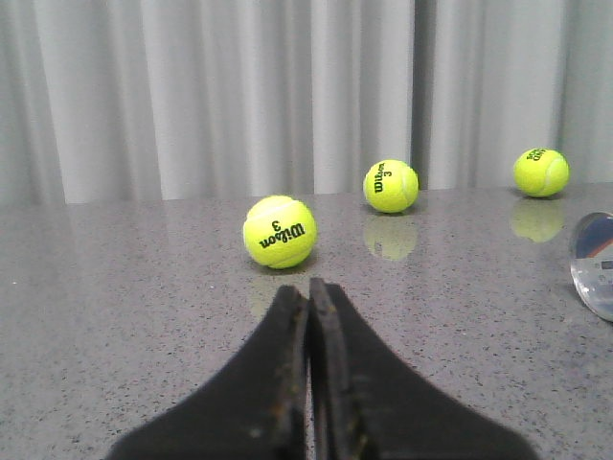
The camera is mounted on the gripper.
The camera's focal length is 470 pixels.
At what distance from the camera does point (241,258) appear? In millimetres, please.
474mm
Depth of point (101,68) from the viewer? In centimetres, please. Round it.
68cm
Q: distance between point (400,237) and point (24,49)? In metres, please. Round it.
0.58m
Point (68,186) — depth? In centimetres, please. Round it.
70cm
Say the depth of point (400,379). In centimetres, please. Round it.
7cm
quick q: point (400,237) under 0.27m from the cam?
no
